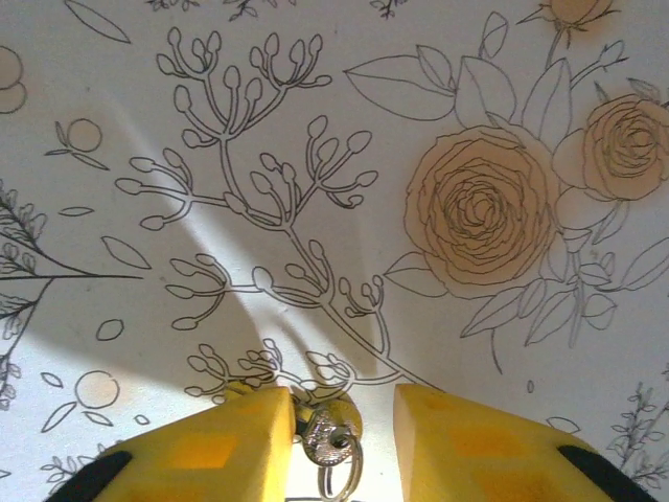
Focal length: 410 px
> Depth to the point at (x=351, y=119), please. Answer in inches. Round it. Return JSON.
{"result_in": 4}
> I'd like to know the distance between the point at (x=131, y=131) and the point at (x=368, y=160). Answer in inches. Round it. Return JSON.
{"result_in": 2}
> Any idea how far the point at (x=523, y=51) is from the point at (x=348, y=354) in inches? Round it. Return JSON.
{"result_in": 3}
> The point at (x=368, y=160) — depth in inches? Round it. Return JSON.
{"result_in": 4}
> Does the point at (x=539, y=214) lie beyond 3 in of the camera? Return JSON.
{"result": true}
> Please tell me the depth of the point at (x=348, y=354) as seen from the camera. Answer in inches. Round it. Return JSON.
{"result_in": 4}
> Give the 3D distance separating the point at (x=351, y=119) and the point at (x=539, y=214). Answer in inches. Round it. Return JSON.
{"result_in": 2}
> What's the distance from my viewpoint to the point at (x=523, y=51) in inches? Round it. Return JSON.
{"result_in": 4}
